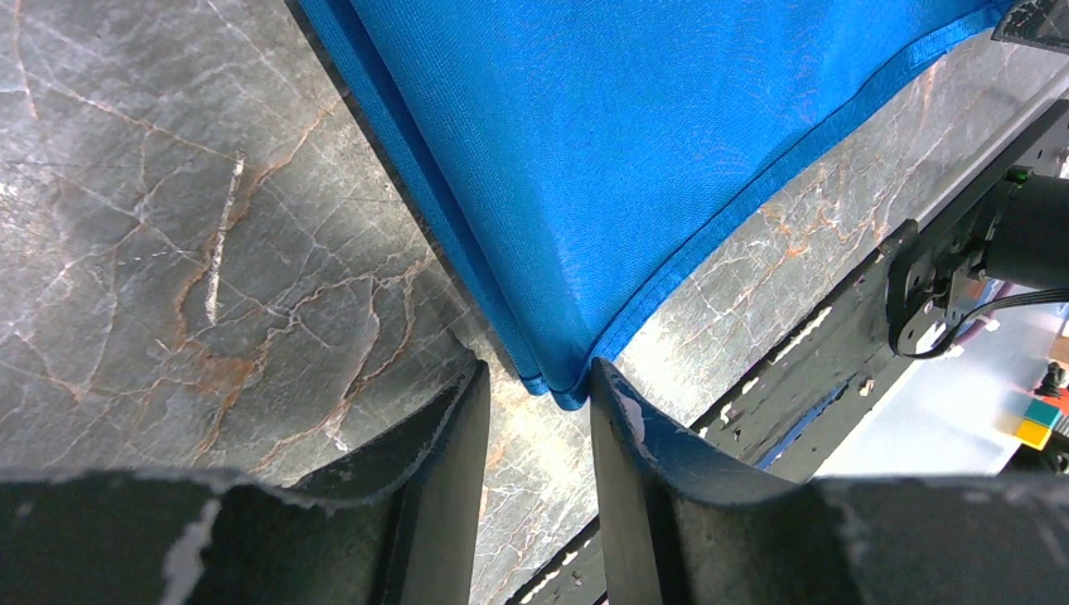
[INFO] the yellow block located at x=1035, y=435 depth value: 0.658 meters.
